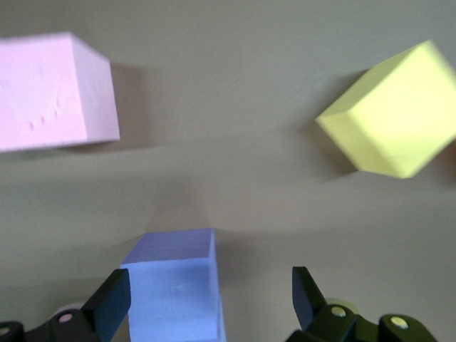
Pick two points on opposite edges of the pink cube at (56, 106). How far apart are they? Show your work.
True size ≈ 6.5 cm
Edges: (49, 35), (60, 146)
Size in pixels = √((60 − 49)² + (146 − 35)²) = 112 px
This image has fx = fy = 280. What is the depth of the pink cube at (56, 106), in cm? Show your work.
Depth = focal length × true size ÷ size in pixels = 280 × 6.5 ÷ 112 = 16.2 cm
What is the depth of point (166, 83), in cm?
22.3
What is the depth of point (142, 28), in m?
0.218
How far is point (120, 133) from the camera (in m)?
0.227
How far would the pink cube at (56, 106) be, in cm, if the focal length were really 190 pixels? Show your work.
Depth = focal length × true size ÷ size in pixels = 190 × 6.5 ÷ 112 = 11.0 cm
